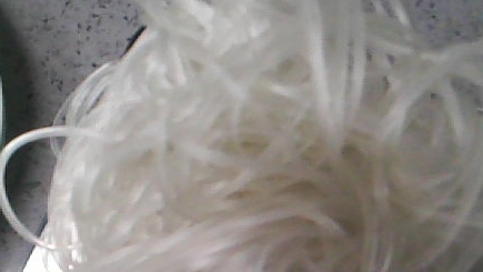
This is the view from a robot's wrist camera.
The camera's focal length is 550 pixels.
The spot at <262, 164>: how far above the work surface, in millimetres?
98

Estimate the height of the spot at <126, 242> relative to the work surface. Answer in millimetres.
87

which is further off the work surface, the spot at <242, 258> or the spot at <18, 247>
spot at <242, 258>

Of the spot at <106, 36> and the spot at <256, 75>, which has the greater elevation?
spot at <256, 75>

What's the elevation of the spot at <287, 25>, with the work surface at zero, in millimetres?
98

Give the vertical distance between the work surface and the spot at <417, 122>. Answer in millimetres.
83

